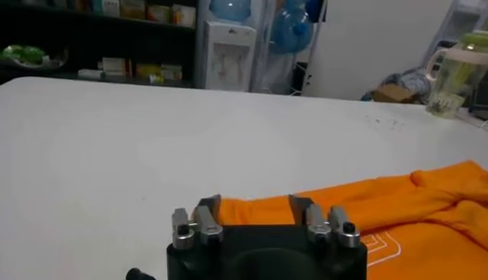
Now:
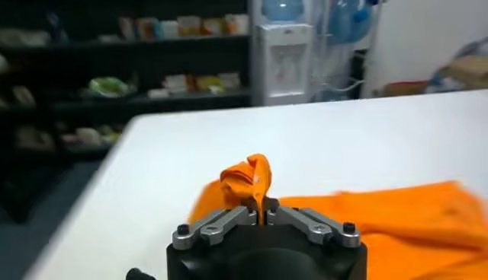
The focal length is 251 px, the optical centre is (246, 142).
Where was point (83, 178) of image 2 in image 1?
out of view
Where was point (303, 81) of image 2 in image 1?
[245, 83]
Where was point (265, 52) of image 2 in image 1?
[208, 48]
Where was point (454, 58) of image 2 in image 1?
[381, 85]
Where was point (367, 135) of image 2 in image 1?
[258, 122]
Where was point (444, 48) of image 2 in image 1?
[373, 74]
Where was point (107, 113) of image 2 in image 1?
hidden
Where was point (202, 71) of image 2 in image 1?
[143, 58]
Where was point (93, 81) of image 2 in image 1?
[9, 48]
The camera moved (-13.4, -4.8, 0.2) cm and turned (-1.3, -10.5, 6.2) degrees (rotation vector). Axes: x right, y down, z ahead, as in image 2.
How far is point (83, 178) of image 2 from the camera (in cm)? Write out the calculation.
Same point in image 1: out of view, so can't triangulate
Depth by eye ≈ 174.8 cm
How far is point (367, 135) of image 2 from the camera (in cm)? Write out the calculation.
Same point in image 1: (258, 122)
Lens distortion: small
With the camera's turn undone = (258, 122) rotated by (1.3, 10.5, -6.2) degrees = (302, 112)
Shift in x = 302 - 367 = -65 px
Pixels from centre = 302 - 246 = 56 px
Depth = (focal length * move right - pixels from centre * move ahead) / shift = (251 * (-13.4) - 56 * 0.2) / (-65) = (-3363.4 - 11.2) / (-65) = -3374.6 / (-65) = 51.9 cm
